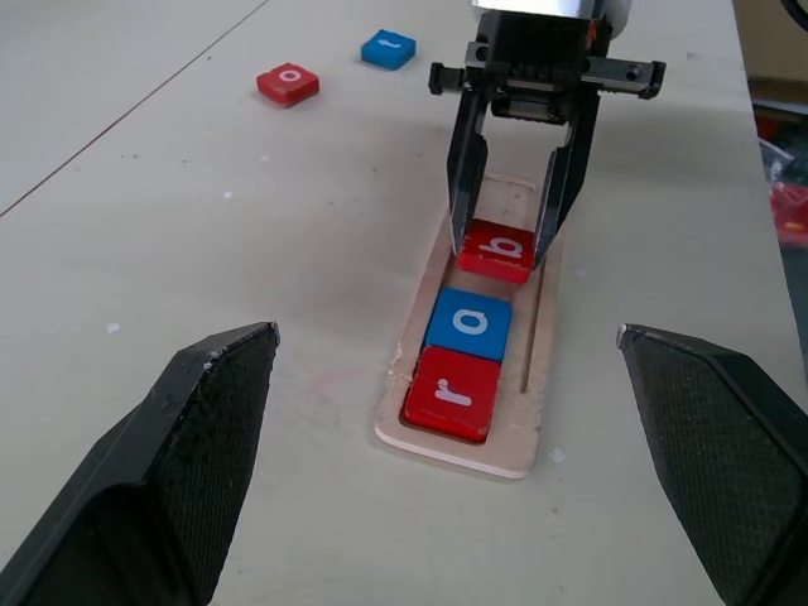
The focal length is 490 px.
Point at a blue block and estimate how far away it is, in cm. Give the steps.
Pixel: (470, 322)
Endpoints: (433, 315), (507, 332)
Span in pixels = sqrt((507 - 433)^2 + (332 - 315)^2) = 76 px
Actual span: about 3.0 cm
Distance from the camera = focal length * actual span / span in pixels = 490 * 3.0 / 76 = 19.3 cm
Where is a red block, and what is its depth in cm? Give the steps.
Pixel: (452, 392)
Endpoints: (413, 383), (494, 404)
Span in pixels = sqrt((494 - 413)^2 + (404 - 383)^2) = 84 px
Actual span: about 3.0 cm
Distance from the camera = focal length * actual span / span in pixels = 490 * 3.0 / 84 = 17.5 cm
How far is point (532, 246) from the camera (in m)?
0.208
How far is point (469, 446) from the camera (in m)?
0.171
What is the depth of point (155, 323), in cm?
19.9
